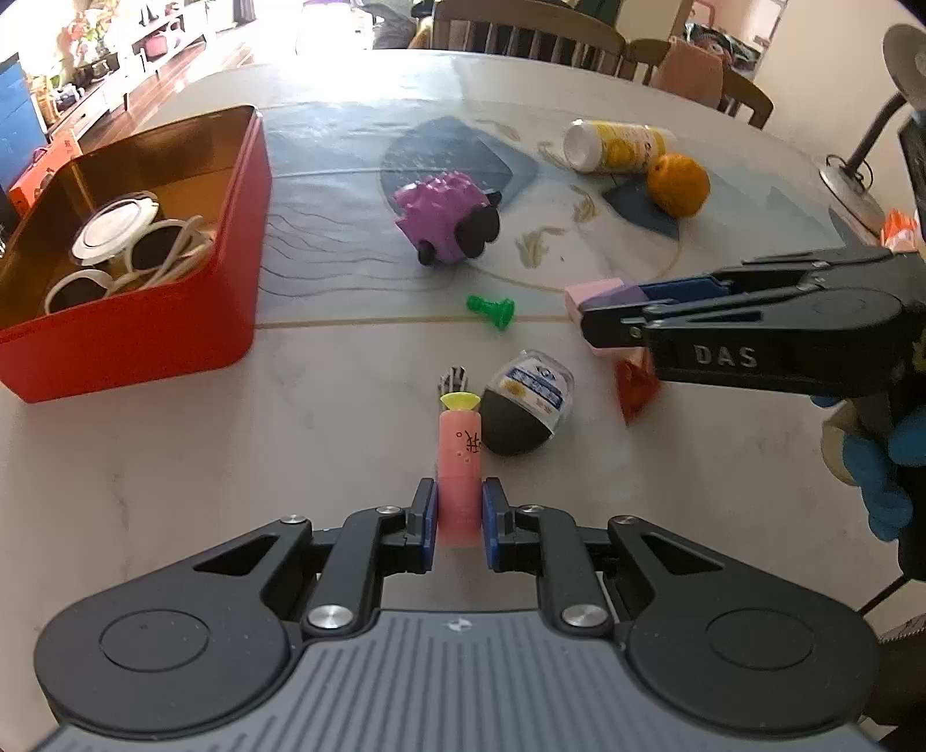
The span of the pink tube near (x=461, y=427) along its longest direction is 5 centimeters.
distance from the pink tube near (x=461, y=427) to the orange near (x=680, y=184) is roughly 27 centimeters
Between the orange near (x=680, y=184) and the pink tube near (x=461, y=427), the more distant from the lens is the orange.
